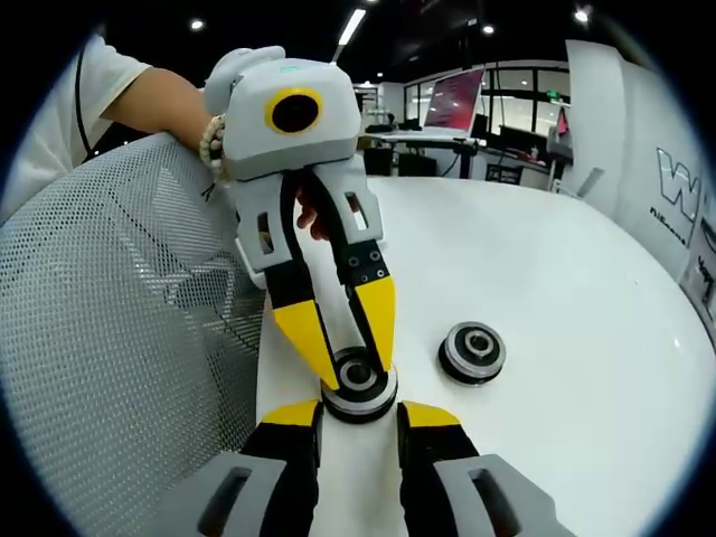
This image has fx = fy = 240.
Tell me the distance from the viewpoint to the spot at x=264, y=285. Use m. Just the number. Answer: 0.12
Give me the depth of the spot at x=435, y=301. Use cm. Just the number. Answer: 18
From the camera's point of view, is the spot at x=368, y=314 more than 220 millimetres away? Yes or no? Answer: No.
